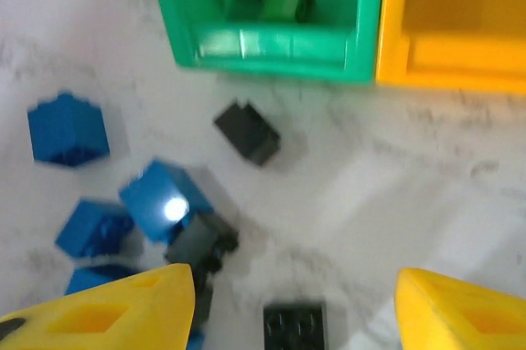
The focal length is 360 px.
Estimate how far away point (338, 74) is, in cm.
19.9
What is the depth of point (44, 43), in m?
0.287
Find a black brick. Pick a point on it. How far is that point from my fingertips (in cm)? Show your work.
Where the fingertips would meet: pixel (294, 285), depth ≈ 9.3 cm
Black brick: pixel (295, 331), depth ≈ 18.3 cm
Ahead = object depth − fingertip depth = 18.3 − 9.3 = 9.0 cm
Right of the fingertips ≈ 0.1 cm
Down from the fingertips ≈ 5.9 cm
Distance = √(ahead² + right² + down²) = √(9.0² + 0.1² + 5.9²) = 10.8 cm
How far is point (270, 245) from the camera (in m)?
0.217
